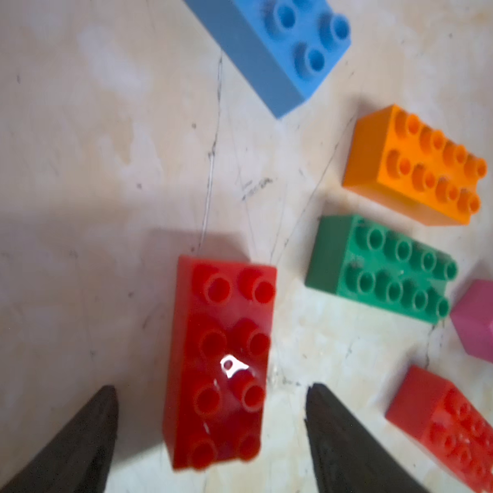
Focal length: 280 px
the green brick at (372, 266) distance from fingertips: 0.079 metres
the blue brick at (284, 40) lateral offset from the jaws: 0.025 metres right
sideways and up-down TCP shift to the orange brick at (416, 171): 0.088 metres right / 0.060 metres up
wrist image vertical delta from the gripper's centerline to the blue brick at (284, 40): 0.103 metres up
forward distance from fingertips along the gripper's pointing direction to the orange brick at (416, 171): 0.056 metres
